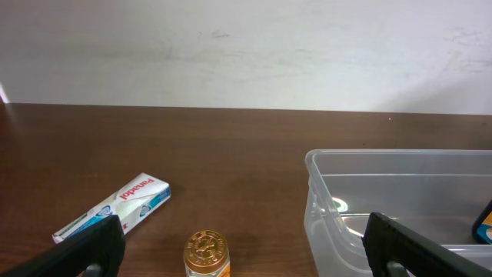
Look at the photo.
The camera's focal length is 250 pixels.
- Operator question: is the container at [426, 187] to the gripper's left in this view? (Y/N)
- N
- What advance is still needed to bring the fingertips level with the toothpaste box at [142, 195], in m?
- Approximately 0.177 m.
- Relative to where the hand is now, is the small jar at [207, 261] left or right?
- left
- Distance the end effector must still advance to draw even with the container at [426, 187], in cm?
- About 18.5 cm.
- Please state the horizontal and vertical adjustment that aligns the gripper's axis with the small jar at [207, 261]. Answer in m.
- To line the gripper up with the small jar at [207, 261] in its own frame, it should move 0.033 m left and 0.117 m down.
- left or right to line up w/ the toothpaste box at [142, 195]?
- Left, judging by the image.
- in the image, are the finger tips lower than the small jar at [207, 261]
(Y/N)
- N.
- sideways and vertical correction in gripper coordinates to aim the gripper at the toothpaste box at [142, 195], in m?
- It's 0.131 m left and 0.129 m down in the gripper's frame.
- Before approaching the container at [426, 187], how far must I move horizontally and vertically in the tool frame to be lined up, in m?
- Aligning the claw with the container at [426, 187] in the gripper's own frame takes 0.227 m right and 0.121 m down.
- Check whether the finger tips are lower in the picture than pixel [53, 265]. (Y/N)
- N.
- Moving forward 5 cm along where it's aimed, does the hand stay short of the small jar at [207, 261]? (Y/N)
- Y
